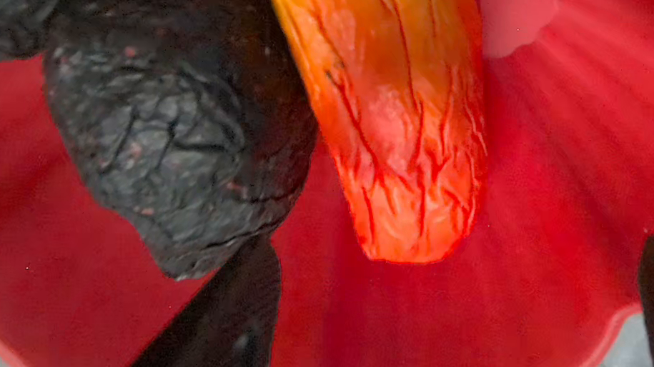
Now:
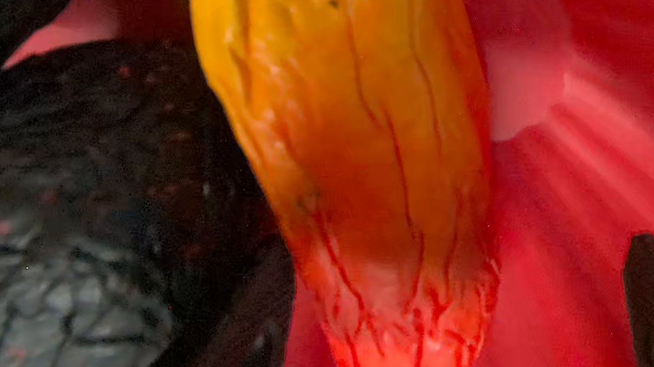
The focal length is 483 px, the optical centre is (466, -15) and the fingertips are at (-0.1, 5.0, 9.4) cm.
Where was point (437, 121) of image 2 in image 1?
[432, 8]
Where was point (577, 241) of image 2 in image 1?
[565, 138]
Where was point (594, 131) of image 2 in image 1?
[580, 45]
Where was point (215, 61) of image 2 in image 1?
out of view
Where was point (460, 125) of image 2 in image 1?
[451, 16]
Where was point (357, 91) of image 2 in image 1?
out of view
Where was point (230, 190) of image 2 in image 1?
[283, 57]
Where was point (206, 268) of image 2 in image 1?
[267, 107]
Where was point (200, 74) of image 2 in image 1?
out of view
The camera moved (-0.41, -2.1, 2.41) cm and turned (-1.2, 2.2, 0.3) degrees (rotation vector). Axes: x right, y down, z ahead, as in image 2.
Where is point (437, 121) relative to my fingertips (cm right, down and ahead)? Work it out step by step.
Match in image 1: (432, 8)
Lens distortion: small
Corrected for the turn = (432, 8) rotated by (1.2, -2.2, -0.3) degrees = (413, -2)
Parallax in y = -2 - 121 = -123 px
Pixels from centre = -2 - (-15) = 13 px
Depth = (focal length * move down - pixels from centre * move ahead) / parallax = (483 * (-2.1) - 13 * 2.41) / (-123) = (-1014.3 - 31.33) / (-123) = -1045.63 / (-123) = 8.5 cm
Right of the camera: about -0.5 cm
Down from the camera: about 2.2 cm
Offset = (right, down, depth) - fingertips = (-0.5, 2.2, 8.5) - (-0.1, 5.0, 9.4) = (-0.4, -2.8, -0.9) cm
Would closing now pinch that exact spot? no
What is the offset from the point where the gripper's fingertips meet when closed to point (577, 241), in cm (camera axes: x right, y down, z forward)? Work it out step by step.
Match in image 1: (565, 138)
Lens distortion: small
Corrected for the turn = (565, 138) rotated by (1.2, -2.2, -0.3) degrees = (546, 125)
Parallax in y = 125 - 241 = -116 px
Pixels from centre = 125 - (-15) = 140 px
Depth = (focal length * move down - pixels from centre * move ahead) / parallax = (483 * (-2.1) - 140 * 2.41) / (-116) = (-1014.3 - 337.4) / (-116) = -1351.7 / (-116) = 11.7 cm
Right of the camera: about 2.7 cm
Down from the camera: about 5.9 cm
Offset = (right, down, depth) - fingertips = (2.7, 5.9, 11.7) - (-0.1, 5.0, 9.4) = (2.8, 0.9, 2.3) cm
Would closing now pinch that exact spot? no
